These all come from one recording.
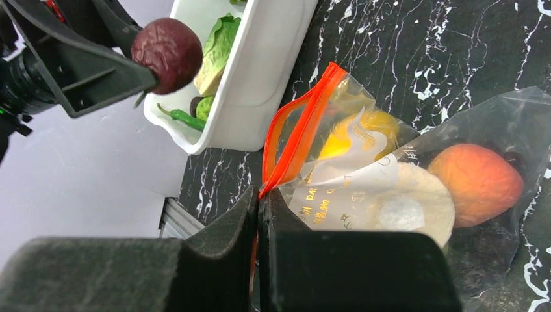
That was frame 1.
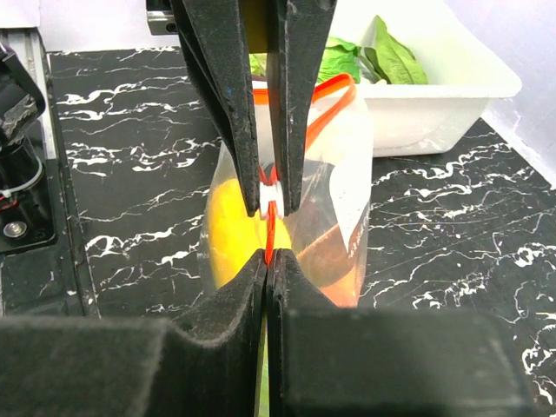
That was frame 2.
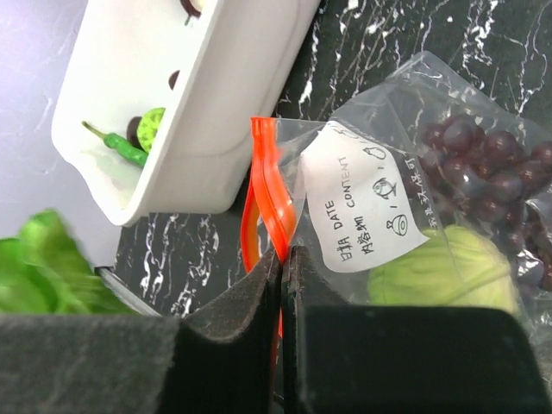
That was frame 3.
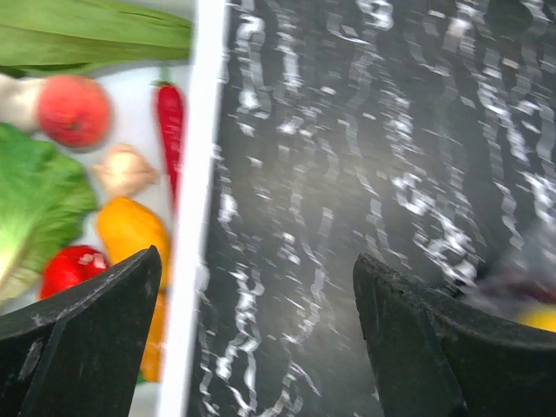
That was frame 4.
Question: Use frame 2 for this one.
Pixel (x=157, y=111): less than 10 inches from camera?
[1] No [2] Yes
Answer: 1

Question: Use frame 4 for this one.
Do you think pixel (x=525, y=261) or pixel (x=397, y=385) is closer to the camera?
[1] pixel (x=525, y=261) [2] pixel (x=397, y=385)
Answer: 2

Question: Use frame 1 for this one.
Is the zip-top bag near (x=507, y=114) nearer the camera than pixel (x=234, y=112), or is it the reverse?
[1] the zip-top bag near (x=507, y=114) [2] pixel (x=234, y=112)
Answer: 1

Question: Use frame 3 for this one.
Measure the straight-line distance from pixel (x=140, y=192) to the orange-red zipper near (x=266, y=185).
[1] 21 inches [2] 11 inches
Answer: 2

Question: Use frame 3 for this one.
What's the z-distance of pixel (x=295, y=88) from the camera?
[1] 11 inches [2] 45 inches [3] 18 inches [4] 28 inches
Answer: 3

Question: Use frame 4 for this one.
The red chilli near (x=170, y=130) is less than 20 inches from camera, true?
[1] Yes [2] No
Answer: 1

